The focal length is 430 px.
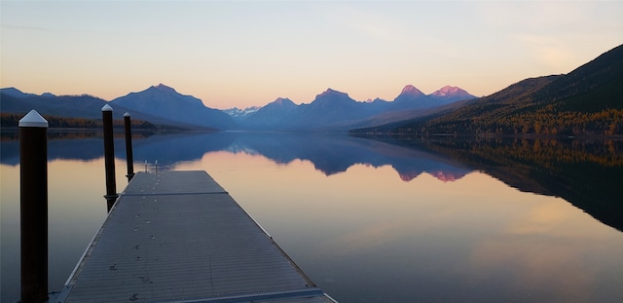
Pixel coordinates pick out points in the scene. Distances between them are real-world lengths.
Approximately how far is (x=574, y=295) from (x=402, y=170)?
29642 mm

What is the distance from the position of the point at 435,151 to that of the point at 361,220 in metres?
52.8

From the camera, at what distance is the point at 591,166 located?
143 ft

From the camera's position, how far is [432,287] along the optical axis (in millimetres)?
10898

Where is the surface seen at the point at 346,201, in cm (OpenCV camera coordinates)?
(190, 273, 2344)

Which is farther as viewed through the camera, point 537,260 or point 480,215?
point 480,215

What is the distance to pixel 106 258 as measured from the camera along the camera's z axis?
10.0m

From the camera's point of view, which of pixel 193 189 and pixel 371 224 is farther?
pixel 193 189

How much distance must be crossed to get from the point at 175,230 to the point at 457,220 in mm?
12256

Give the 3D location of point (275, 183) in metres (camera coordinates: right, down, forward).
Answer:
(-2.50, 2.26, 29.97)

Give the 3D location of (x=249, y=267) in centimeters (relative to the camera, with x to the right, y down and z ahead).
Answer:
(-139, 261, 959)

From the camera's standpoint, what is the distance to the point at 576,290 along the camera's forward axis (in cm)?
1085

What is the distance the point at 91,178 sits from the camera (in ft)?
100

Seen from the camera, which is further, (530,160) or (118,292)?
(530,160)

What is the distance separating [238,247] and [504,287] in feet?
22.7

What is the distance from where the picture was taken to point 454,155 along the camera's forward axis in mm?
59531

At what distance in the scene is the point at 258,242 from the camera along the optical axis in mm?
11797

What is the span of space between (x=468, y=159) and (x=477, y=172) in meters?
15.8

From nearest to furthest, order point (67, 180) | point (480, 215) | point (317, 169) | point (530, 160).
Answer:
point (480, 215) → point (67, 180) → point (317, 169) → point (530, 160)

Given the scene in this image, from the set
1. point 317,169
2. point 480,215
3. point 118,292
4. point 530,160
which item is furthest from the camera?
point 530,160

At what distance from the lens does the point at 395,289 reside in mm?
10672

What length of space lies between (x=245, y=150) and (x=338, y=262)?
61.3 m

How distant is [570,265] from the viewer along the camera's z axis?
13.0 meters
